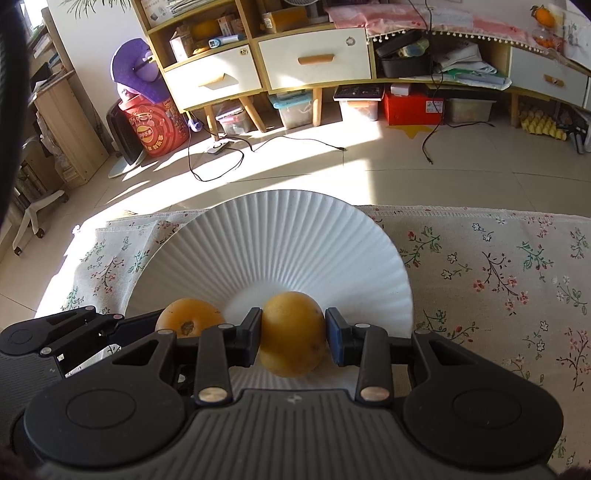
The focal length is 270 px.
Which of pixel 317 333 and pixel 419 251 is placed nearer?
pixel 317 333

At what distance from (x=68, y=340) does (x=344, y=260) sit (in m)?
0.19

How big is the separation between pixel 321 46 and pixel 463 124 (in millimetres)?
613

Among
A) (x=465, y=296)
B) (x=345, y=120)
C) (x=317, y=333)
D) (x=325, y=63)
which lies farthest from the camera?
(x=345, y=120)

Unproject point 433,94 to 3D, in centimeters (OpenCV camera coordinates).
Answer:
(49.7, -55.4, 76.8)

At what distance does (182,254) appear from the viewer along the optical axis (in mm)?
223

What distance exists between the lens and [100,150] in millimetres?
1384

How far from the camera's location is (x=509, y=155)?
2.287 feet

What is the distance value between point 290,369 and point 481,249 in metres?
0.19

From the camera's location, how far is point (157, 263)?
0.21 meters

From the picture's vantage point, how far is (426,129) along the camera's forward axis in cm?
85.6

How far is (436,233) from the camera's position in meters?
0.21

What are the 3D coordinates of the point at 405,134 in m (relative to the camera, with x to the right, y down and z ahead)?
(0.398, -0.409, 0.853)

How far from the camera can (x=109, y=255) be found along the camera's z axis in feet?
0.94

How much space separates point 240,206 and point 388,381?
20.0cm

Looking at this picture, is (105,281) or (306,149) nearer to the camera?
(105,281)

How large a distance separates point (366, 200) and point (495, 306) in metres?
0.57

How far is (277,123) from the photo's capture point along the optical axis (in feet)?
3.46

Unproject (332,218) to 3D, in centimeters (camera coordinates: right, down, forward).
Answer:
(2.9, -2.4, 20.4)

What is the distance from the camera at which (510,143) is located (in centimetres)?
73.2

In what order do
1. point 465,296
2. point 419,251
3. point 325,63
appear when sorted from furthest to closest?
point 325,63 > point 419,251 > point 465,296

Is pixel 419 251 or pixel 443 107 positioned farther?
pixel 443 107

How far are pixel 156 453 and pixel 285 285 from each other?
176mm
